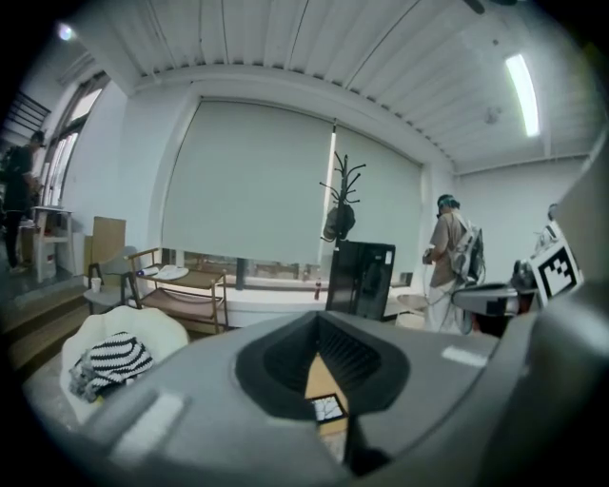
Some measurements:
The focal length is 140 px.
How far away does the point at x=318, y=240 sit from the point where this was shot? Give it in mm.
That's 1498 millimetres.
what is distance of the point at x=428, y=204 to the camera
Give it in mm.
Looks like 1859 millimetres.
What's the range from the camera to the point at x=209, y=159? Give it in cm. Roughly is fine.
112 centimetres, roughly.
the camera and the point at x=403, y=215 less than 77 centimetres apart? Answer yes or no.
No.
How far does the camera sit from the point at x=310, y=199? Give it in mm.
1444 millimetres or so.
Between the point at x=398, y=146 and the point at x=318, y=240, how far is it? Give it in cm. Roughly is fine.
~184 centimetres
